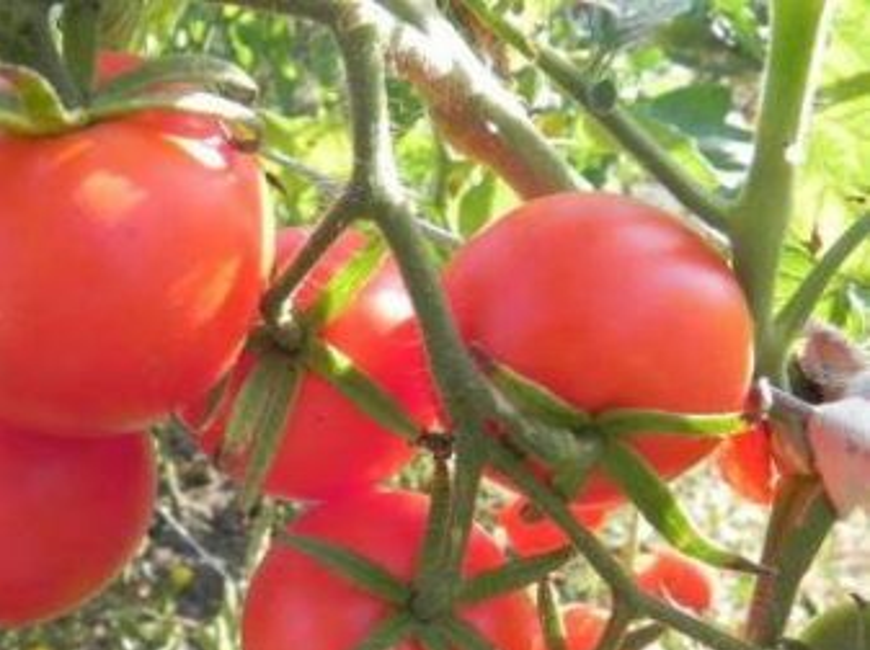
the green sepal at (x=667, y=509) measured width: 0.6 cm
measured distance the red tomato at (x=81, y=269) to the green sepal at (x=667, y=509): 10.1 cm
